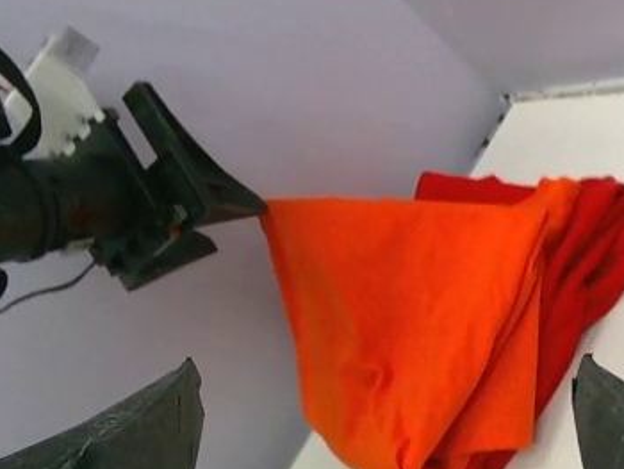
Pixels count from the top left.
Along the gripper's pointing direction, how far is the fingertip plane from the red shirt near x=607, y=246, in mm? 216mm
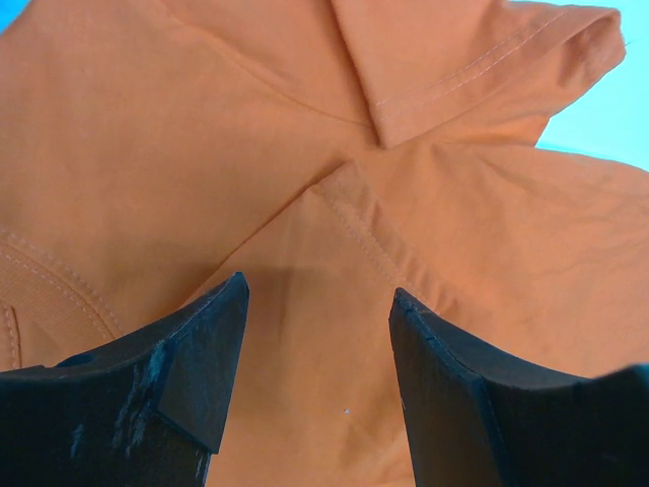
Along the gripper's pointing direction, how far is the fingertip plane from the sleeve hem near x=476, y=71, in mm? 98mm
